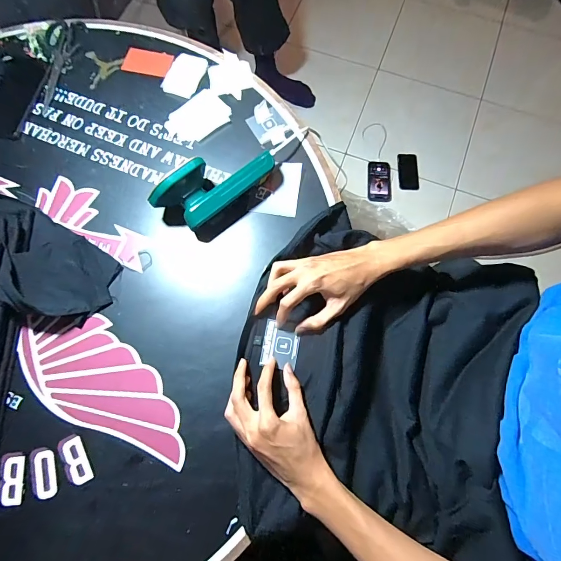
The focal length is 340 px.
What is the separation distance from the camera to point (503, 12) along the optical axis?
1.352 meters

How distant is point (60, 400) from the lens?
0.467m

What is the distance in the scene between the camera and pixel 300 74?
49.47 inches

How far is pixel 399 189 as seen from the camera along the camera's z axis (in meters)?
1.149

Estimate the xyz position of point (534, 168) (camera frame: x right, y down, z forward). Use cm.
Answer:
(85.2, -37.4, 113.3)

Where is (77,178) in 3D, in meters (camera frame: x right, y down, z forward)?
(-0.337, -0.169, 0.560)

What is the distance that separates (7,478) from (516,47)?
6.507ft

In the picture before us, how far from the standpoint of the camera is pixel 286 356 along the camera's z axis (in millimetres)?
471

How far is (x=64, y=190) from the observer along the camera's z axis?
0.548 m

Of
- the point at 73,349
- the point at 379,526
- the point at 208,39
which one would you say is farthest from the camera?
the point at 208,39

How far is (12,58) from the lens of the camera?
0.619m

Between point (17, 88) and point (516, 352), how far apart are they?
0.889m

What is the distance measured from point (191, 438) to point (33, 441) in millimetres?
213

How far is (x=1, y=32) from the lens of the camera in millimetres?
646

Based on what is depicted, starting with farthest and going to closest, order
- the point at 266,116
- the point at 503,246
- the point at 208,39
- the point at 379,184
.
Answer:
the point at 208,39, the point at 379,184, the point at 266,116, the point at 503,246

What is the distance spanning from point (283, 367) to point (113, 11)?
4.287 feet

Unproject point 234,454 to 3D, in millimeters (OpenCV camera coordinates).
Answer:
(-61, 231, 449)

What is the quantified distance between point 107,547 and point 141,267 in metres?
0.368

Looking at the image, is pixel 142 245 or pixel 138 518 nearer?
pixel 138 518

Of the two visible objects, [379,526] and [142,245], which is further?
[142,245]

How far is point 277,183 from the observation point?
0.548 meters

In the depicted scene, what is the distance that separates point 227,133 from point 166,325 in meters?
0.334

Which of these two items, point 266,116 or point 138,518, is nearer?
point 138,518
